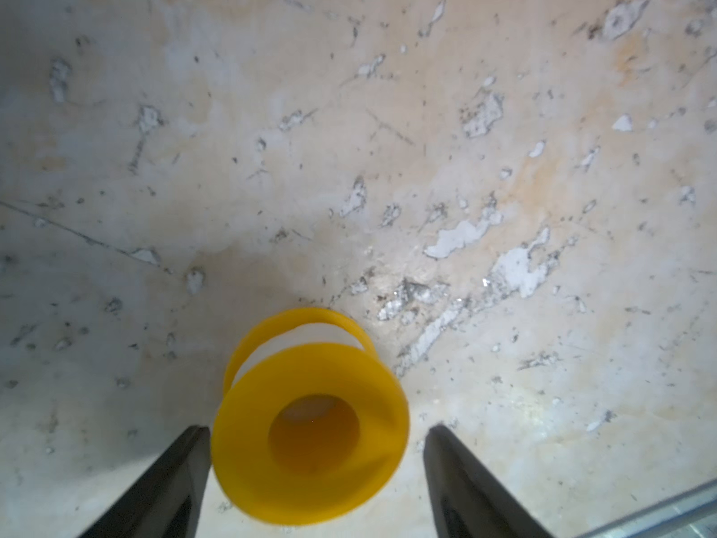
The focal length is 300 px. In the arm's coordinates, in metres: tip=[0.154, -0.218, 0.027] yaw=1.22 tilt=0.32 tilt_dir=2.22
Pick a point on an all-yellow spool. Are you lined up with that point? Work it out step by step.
All-yellow spool: pixel (263, 460)
Where the gripper would land: (315, 404)
Error right in the image ≈ -0.018 m
Error up in the image ≈ 0.004 m
Image right, in the arm's axes = (cos(yaw), sin(yaw)) = (cos(1.22), sin(1.22)) = (0.344, 0.939)
Image up, in the arm's axes = (-sin(yaw), cos(yaw)) = (-0.939, 0.344)
Move = error right * image right + error up * image up = -0.018 * (0.344, 0.939) + 0.004 * (-0.939, 0.344) = (-0.010, -0.016) m
Target = tip + move = (0.154, -0.218) + (-0.010, -0.016) = (0.144, -0.234) m
Length of the move = sqrt((-0.010)^2 + (-0.016)^2) = 0.019 m
Lined up (within 0.02 m)? 0.019 < 0.02, so yes
